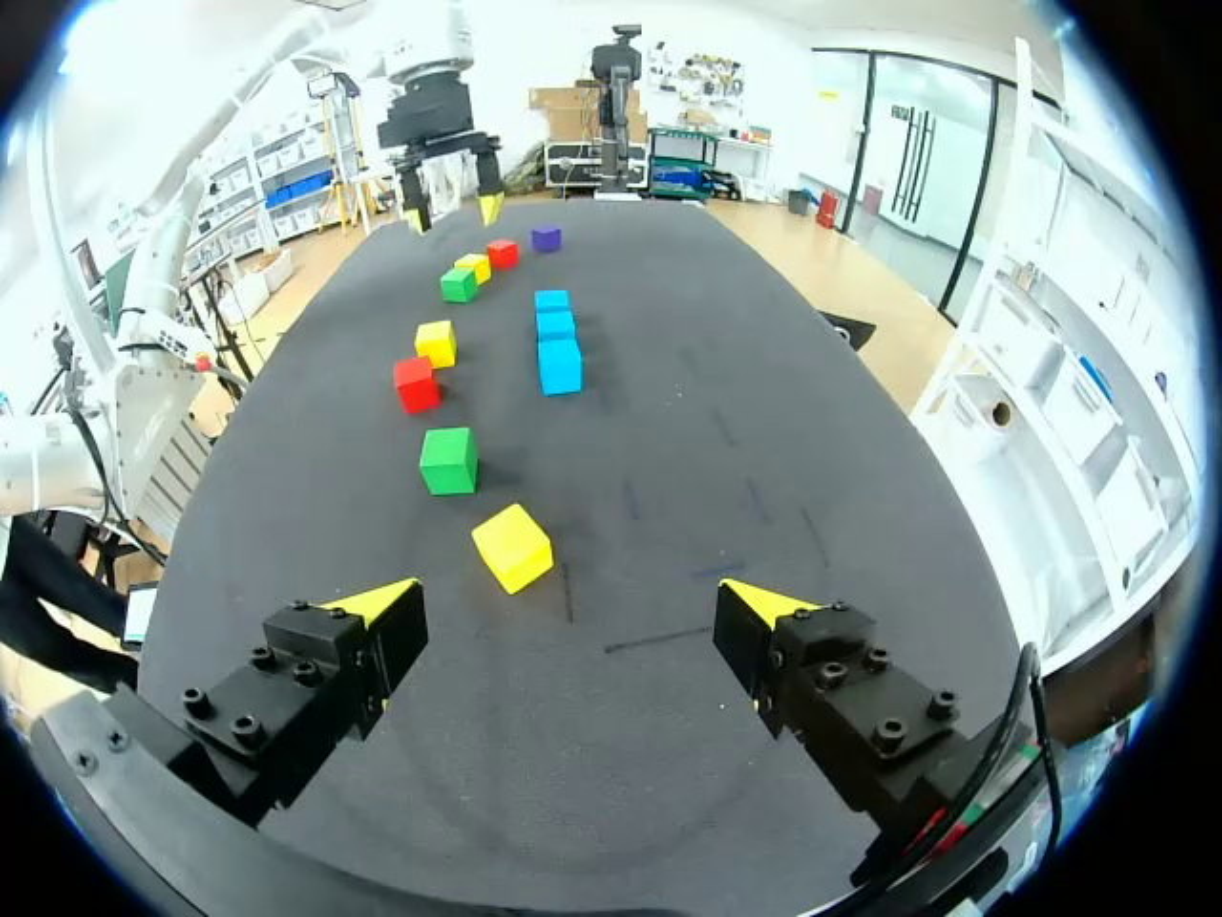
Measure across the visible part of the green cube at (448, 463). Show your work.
Physical span ≈ 4.1 cm
Edges: (448, 428), (448, 493)
Apparent span = 493 - 428 = 65 px
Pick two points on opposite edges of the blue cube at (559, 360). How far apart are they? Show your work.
Physical span ≈ 4.0 cm
Edges: (558, 341), (562, 393)
Apparent span = √((562 - 558)² + (393 - 341)²) = 52 px
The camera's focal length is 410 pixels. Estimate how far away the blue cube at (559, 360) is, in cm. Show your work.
Distance from the camera = focal length × physical span / apparent span = 410 × 4.0 / 52 = 31.5 cm
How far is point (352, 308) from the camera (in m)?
0.43
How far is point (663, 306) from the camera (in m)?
0.41
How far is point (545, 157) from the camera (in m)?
3.23
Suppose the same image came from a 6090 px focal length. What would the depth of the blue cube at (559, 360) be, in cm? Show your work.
Distance from the camera = focal length × physical span / apparent span = 6090 × 4.0 / 52 = 468.5 cm
